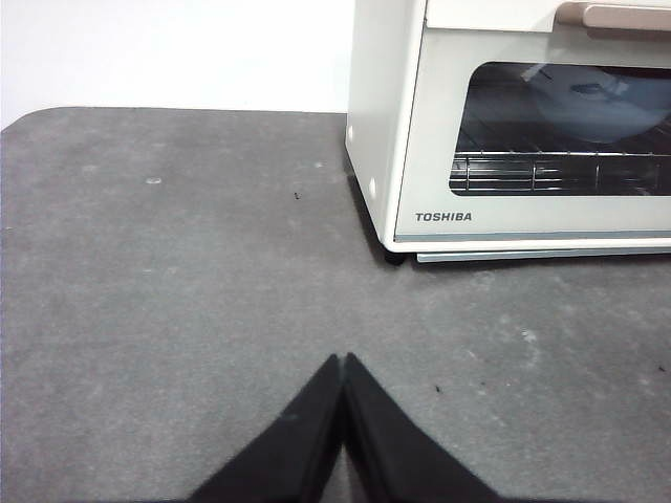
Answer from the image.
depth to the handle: 0.249 m.
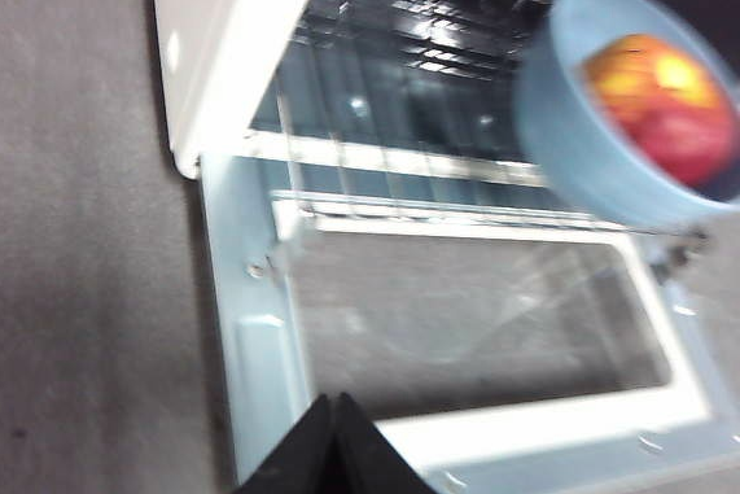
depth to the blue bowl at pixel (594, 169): 0.242 m.
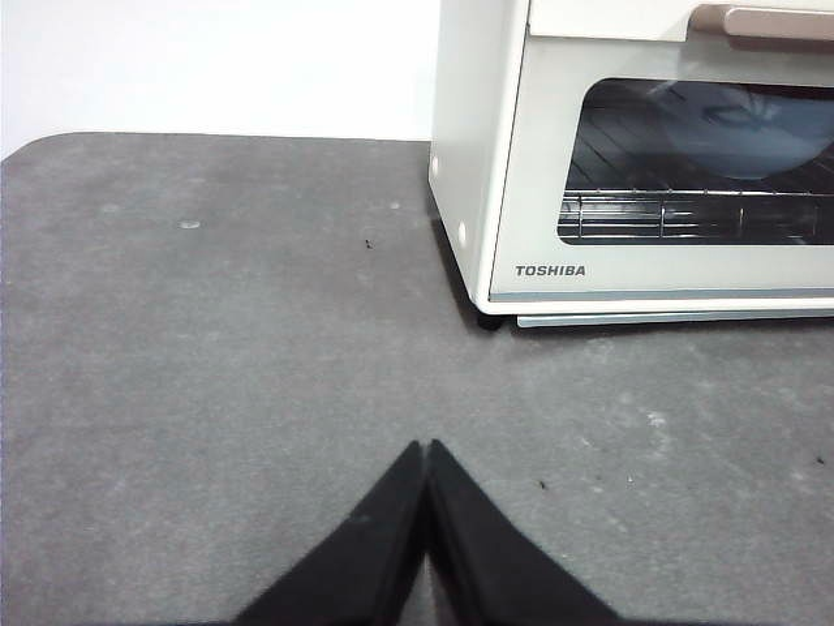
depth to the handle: 0.247 m.
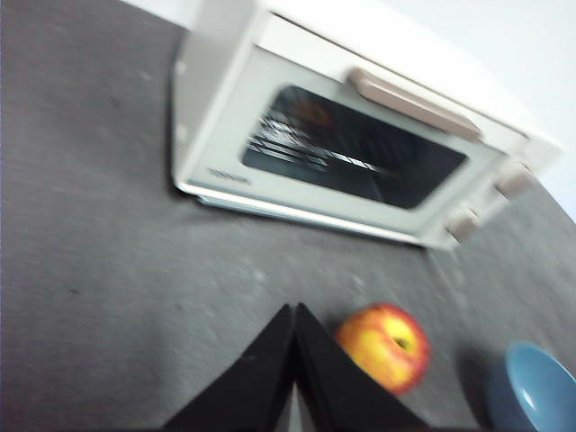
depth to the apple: 0.322 m.
